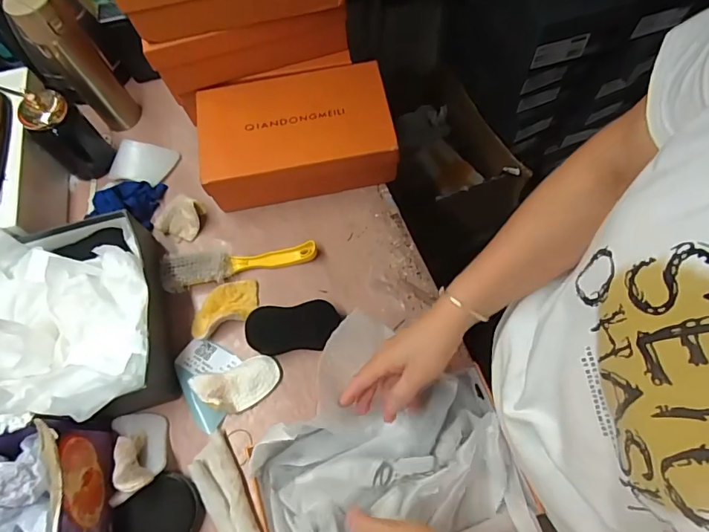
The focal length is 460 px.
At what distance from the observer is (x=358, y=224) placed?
71.3 cm

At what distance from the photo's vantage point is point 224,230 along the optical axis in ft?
2.394

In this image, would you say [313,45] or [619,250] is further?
[313,45]

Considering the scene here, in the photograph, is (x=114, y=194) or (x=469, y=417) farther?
(x=114, y=194)

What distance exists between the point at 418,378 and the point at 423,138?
0.850 meters

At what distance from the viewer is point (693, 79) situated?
0.904ft

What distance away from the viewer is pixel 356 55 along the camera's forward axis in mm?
1289

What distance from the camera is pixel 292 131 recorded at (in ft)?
2.223

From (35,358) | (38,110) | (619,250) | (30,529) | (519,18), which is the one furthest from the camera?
(519,18)

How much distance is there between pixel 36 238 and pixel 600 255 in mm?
689

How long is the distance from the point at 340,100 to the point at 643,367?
1.833ft

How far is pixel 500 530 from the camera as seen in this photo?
48.6 cm

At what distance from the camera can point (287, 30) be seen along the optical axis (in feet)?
2.160

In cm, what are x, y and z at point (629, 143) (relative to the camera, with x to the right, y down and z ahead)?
(22.2, -9.9, 37.2)

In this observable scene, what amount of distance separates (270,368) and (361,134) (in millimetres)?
353

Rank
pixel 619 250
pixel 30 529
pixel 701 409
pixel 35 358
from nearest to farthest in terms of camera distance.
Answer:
1. pixel 701 409
2. pixel 619 250
3. pixel 30 529
4. pixel 35 358

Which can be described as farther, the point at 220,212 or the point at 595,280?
the point at 220,212

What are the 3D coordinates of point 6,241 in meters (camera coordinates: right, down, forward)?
(-0.472, -0.033, 0.624)

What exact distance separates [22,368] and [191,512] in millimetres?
266

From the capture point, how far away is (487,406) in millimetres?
568

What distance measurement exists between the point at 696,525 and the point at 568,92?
38.64 inches

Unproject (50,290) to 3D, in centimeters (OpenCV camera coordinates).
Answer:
(-38.6, 3.2, 58.3)

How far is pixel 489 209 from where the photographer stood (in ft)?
3.621
